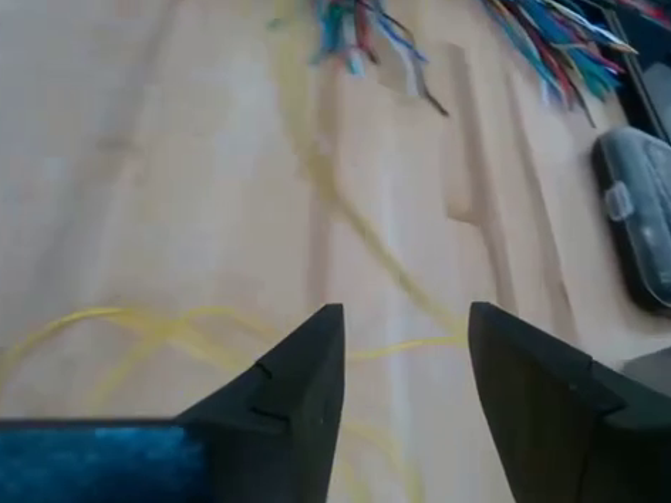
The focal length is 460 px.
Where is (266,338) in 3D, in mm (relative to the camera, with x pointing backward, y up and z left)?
(-206, -38, 30)

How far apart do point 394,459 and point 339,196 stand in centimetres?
13.6

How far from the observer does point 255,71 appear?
278 mm

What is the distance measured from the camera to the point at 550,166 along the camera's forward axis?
341 mm

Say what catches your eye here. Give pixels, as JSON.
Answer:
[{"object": "cord", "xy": [167, 330]}]

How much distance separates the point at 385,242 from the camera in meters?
0.25

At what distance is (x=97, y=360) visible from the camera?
180mm

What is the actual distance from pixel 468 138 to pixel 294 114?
0.416 ft

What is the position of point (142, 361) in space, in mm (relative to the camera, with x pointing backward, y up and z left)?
(-185, -43, 75)

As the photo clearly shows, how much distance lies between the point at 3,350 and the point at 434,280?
19.2 centimetres

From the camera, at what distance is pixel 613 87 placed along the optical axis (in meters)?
0.43

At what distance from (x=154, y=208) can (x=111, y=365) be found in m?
0.07

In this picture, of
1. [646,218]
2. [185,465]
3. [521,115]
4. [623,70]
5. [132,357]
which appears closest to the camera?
[185,465]

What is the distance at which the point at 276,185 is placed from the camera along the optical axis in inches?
9.68

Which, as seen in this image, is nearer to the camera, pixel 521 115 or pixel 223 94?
pixel 223 94

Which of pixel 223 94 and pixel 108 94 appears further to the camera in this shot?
pixel 223 94

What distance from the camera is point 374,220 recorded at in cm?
25.8

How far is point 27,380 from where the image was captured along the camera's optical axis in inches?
6.69
